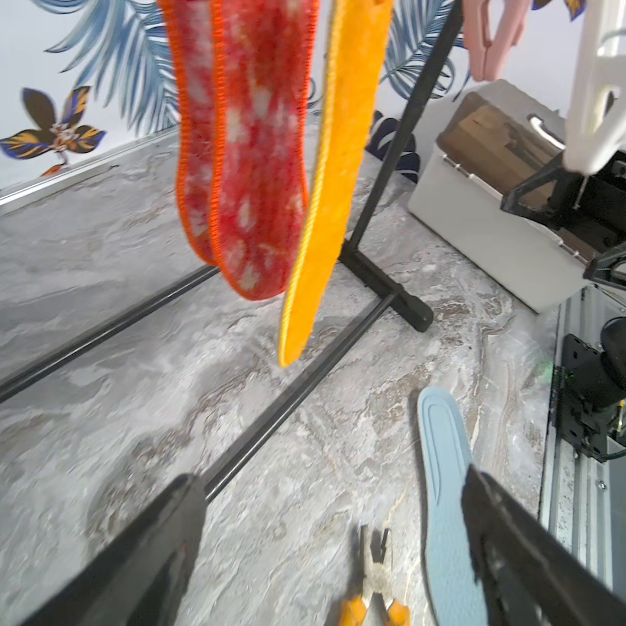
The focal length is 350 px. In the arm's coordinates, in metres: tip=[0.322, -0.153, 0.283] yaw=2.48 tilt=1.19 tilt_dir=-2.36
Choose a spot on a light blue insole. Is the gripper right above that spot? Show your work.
Light blue insole: at (456, 592)
Going straight down, the gripper lands at: (241, 572)
Gap right in the image ≈ 0.204 m
Gap up in the image ≈ -0.011 m
Image right, in the arm's axes = (cos(yaw), sin(yaw)) = (cos(2.48), sin(2.48)) = (-0.789, 0.614)
Image up, in the arm's axes = (-sin(yaw), cos(yaw)) = (-0.614, -0.789)
Move = gap right × image right + gap up × image up = 0.204 × (-0.789, 0.614) + (-0.011) × (-0.614, -0.789) = (-0.154, 0.134) m
New position = tip + move = (0.322, -0.153) + (-0.154, 0.134) = (0.168, -0.019) m
Length of the move = √((-0.154)² + 0.134²) = 0.204 m
Lined up (within 0.02 m)? 0.204 ≥ 0.02, so no
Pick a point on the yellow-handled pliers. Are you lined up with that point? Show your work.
Yellow-handled pliers: at (376, 570)
Going straight down, the gripper lands at: (241, 572)
Gap right in the image ≈ 0.118 m
Gap up in the image ≈ 0.003 m
Image right, in the arm's axes = (cos(yaw), sin(yaw)) = (cos(2.48), sin(2.48)) = (-0.789, 0.614)
Image up, in the arm's axes = (-sin(yaw), cos(yaw)) = (-0.614, -0.789)
Move = gap right × image right + gap up × image up = 0.118 × (-0.789, 0.614) + 0.003 × (-0.614, -0.789) = (-0.095, 0.070) m
New position = tip + move = (0.322, -0.153) + (-0.095, 0.070) = (0.227, -0.083) m
Length of the move = √((-0.095)² + 0.070²) = 0.118 m
Lined up (within 0.02 m)? 0.118 ≥ 0.02, so no
